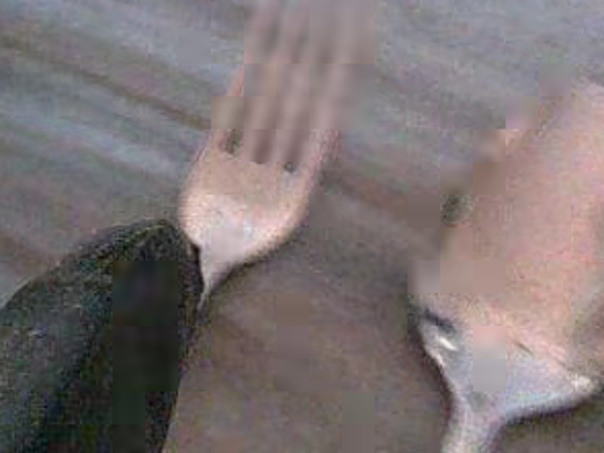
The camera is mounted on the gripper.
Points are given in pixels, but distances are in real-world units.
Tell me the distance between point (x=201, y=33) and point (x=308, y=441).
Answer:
approximately 10.4 cm
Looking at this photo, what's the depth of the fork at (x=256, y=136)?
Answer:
approximately 17.3 cm
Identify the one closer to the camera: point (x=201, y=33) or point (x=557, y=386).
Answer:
point (x=557, y=386)
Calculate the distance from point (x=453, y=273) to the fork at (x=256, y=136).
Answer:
approximately 5.4 cm
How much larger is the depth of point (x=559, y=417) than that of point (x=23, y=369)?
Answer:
approximately 6.8 cm
